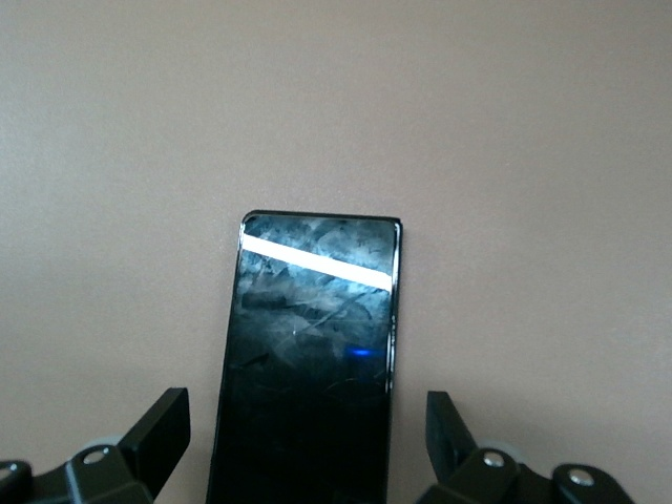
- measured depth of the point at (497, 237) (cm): 19
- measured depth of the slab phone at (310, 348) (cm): 17
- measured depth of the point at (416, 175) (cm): 19
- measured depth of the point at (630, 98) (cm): 19
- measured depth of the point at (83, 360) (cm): 19
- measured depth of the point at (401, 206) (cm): 19
